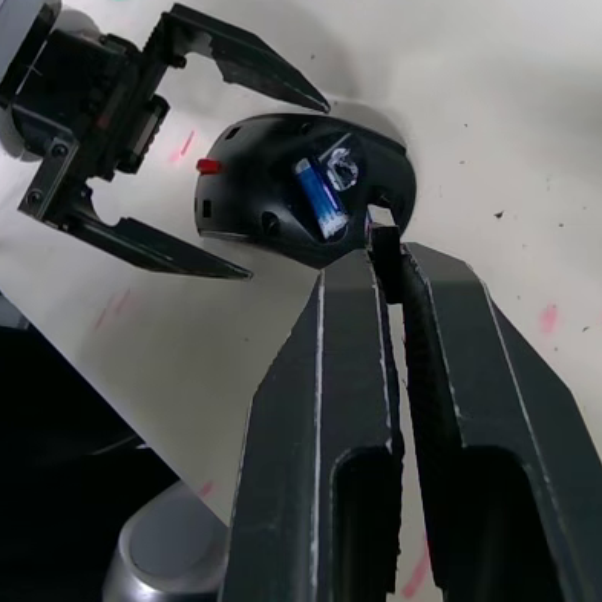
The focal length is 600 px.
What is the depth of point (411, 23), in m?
0.253
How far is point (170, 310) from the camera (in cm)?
28.2
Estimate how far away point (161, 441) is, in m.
0.256
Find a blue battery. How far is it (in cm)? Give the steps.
Pixel: (331, 218)
Edges: (302, 159), (337, 230)
Size in pixels = √((337 − 302)² + (230 − 159)²) = 79 px
Actual size ≈ 3.1 cm
Depth = focal length × actual size ÷ size in pixels = 600 × 3.1 ÷ 79 = 23.5 cm
